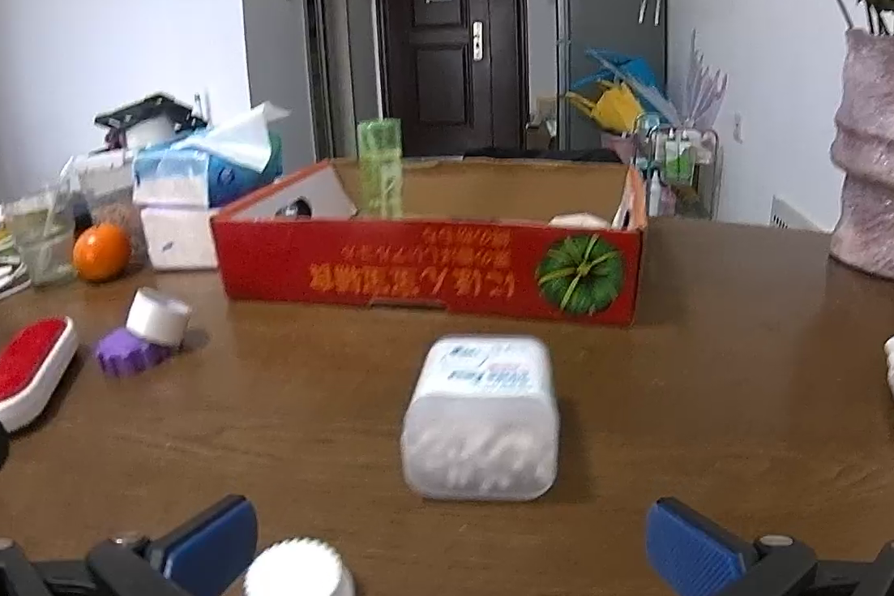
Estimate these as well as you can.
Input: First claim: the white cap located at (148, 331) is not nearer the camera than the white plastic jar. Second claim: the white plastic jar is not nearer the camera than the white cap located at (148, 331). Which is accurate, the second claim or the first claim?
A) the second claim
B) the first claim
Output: B) the first claim
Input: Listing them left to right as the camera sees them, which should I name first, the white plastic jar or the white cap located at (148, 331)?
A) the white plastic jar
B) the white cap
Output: B) the white cap
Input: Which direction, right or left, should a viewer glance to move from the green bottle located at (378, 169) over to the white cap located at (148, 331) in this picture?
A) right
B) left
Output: B) left
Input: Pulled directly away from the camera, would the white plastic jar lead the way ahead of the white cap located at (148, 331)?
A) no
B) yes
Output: A) no
